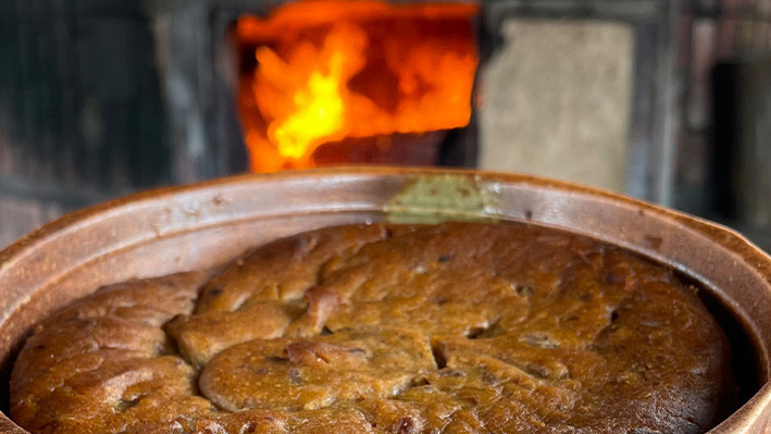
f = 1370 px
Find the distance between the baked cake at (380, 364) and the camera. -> Its depth is about 33.4 centimeters.
